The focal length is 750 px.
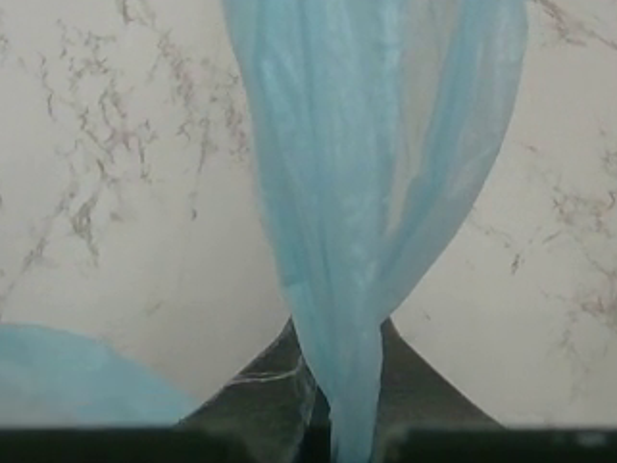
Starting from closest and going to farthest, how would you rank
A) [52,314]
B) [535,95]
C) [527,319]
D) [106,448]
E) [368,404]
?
[106,448], [368,404], [527,319], [52,314], [535,95]

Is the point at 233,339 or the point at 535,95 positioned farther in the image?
the point at 535,95

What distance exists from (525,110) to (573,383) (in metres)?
0.188

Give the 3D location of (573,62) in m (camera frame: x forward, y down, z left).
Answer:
(0.518, -0.120, -0.189)

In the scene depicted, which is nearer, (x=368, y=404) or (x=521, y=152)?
(x=368, y=404)

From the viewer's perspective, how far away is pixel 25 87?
555mm

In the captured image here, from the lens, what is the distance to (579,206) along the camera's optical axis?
0.466m

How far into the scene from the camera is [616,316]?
1.415 ft

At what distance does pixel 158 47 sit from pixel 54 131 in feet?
0.323

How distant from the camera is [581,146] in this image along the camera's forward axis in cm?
48.5

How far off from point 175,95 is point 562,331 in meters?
0.306

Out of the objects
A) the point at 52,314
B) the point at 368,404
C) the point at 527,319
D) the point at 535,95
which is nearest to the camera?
the point at 368,404

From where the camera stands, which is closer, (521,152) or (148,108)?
(521,152)

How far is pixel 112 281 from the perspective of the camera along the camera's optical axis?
18.71 inches

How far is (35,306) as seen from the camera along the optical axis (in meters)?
0.472

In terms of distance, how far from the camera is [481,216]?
470 millimetres

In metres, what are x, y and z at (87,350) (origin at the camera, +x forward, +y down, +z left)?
(0.454, 0.069, 0.130)

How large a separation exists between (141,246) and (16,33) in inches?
8.78

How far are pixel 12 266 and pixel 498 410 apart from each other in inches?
12.22

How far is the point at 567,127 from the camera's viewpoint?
494mm

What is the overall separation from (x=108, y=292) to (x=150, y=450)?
0.452 m

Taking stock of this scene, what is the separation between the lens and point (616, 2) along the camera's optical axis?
0.539 meters

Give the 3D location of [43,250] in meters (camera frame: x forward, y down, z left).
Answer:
(0.490, 0.012, 0.169)
